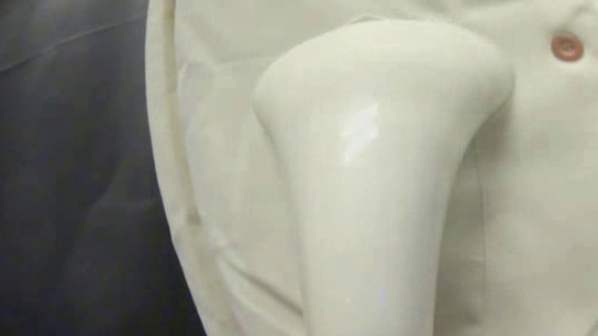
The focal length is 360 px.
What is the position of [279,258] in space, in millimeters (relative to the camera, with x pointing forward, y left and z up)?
(172, 10, -50)

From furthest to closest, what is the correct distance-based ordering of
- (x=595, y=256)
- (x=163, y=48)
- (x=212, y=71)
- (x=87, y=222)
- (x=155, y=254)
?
1. (x=155, y=254)
2. (x=87, y=222)
3. (x=163, y=48)
4. (x=212, y=71)
5. (x=595, y=256)

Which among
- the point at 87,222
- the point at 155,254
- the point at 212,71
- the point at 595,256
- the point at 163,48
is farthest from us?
the point at 155,254

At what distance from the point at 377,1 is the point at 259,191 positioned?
0.116 metres

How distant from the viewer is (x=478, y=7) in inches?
5.25

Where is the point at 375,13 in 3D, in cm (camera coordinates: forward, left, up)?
(14.8, -2.8, 8.3)

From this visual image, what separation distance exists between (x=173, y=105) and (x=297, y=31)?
88 mm

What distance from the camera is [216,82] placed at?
17.7 cm

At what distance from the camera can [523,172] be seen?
129 mm

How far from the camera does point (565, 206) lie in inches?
4.78

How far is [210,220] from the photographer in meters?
0.189

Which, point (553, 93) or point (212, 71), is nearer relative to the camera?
point (553, 93)

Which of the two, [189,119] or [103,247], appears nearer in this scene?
[189,119]

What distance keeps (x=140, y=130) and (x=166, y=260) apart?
0.156 meters

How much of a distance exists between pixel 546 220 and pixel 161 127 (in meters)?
0.215

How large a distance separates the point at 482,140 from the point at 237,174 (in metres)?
0.113

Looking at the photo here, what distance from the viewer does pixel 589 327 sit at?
0.368 feet

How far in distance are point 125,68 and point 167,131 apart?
21.5cm

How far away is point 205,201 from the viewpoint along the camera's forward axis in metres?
0.190

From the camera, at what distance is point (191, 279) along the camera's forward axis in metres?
0.227

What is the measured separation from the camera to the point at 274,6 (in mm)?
161

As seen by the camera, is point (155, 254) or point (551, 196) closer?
point (551, 196)

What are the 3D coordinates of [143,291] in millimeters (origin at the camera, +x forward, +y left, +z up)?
(315, 160, -125)
